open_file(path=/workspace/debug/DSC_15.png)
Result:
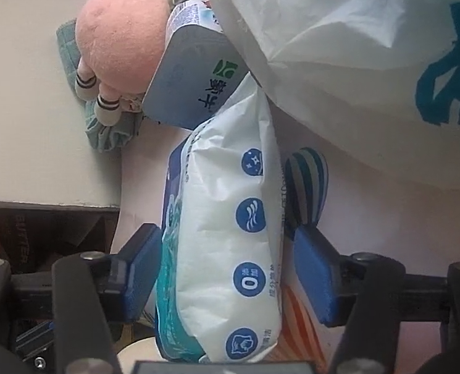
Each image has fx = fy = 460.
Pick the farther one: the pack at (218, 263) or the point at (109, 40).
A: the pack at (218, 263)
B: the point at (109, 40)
B
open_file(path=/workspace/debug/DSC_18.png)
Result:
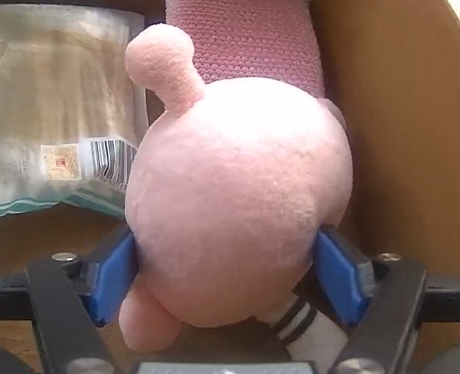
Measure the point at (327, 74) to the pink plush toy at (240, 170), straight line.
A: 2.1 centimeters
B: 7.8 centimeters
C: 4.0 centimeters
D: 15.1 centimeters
D
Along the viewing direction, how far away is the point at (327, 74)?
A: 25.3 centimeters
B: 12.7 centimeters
A
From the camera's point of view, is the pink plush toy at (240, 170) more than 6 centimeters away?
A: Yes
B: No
A
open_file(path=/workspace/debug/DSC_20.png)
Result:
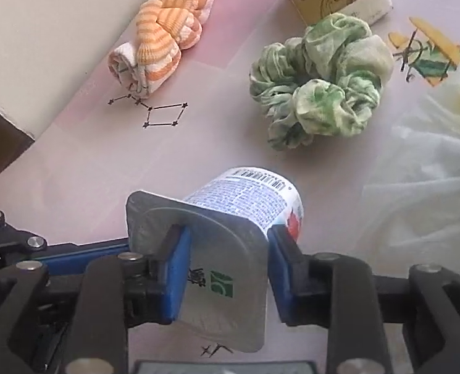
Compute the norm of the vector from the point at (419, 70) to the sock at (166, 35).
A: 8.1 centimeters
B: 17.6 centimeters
B
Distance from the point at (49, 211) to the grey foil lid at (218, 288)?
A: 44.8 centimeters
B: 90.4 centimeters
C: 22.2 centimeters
C
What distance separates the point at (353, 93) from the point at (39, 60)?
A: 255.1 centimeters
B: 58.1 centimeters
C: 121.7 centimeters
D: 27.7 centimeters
D
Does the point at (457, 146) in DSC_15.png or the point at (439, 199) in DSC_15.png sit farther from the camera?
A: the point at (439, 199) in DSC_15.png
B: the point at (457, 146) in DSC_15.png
A
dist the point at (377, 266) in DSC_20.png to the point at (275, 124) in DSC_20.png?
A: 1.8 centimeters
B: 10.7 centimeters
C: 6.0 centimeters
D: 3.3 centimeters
B
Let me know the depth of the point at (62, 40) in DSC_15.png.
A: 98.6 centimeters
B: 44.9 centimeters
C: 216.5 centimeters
B
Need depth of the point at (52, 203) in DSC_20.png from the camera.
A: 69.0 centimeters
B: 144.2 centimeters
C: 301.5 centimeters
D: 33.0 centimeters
D
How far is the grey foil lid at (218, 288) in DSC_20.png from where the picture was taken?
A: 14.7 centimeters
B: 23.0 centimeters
A
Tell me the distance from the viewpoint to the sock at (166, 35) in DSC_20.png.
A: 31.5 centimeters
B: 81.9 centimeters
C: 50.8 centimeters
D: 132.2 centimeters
A
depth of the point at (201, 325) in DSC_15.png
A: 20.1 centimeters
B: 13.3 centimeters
B
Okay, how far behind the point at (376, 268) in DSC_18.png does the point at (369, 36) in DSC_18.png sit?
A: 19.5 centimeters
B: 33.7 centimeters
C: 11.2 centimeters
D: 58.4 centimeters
C
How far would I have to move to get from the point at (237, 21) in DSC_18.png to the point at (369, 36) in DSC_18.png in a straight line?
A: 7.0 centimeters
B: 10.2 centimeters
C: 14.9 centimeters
A
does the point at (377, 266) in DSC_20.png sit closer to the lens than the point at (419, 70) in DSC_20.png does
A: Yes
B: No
A
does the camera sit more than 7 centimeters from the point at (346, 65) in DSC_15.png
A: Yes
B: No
A
